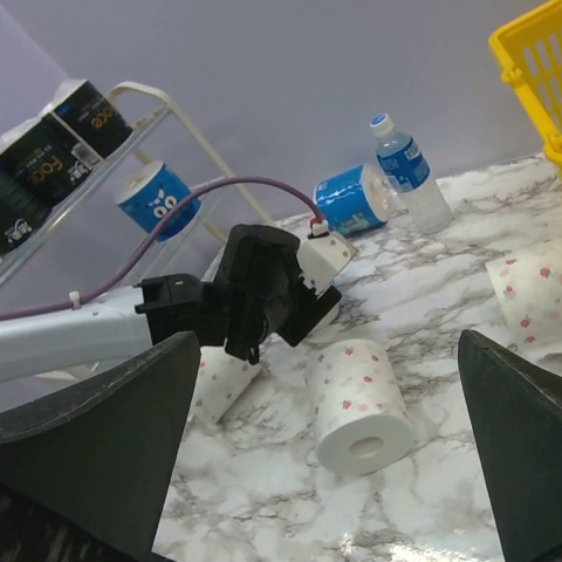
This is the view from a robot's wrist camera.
Tell me the distance from the camera to the white red-dotted paper towel roll at (362, 427). (Unit: centimetres) Round it. Number only.

48

How broad is the white red-dotted paper towel roll at (362, 427) (centimetres)? Round it. Number only.

10

